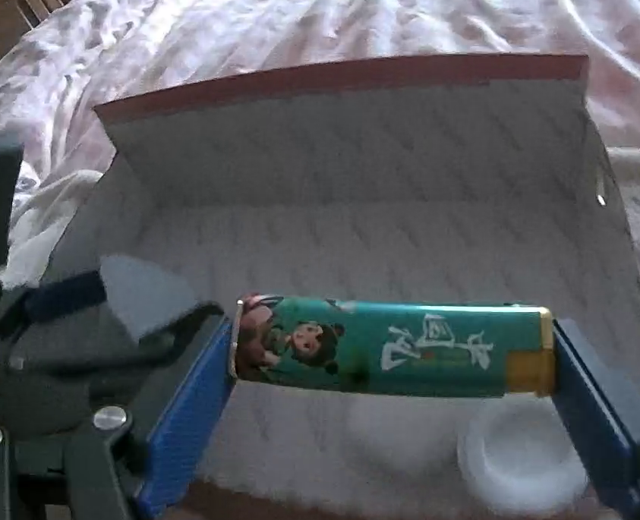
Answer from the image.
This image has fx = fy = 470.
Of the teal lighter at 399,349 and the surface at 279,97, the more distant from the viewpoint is the surface at 279,97.
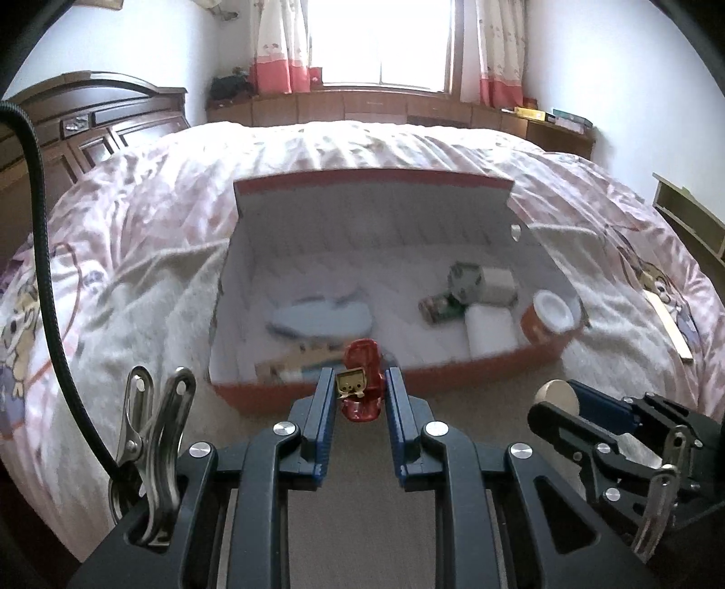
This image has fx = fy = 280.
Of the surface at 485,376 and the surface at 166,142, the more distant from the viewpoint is the surface at 166,142.
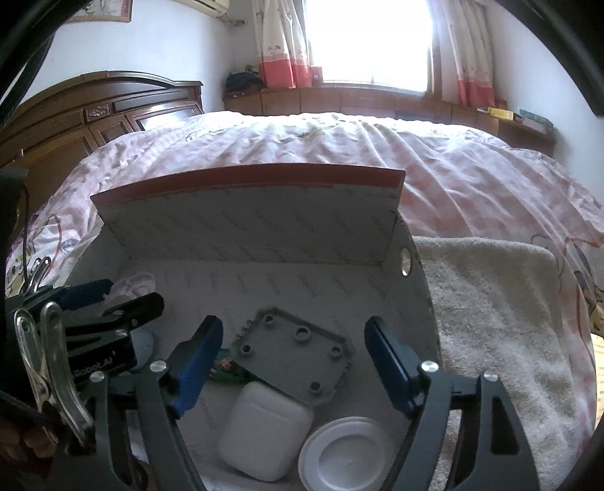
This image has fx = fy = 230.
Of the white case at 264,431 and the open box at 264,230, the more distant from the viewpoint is the open box.
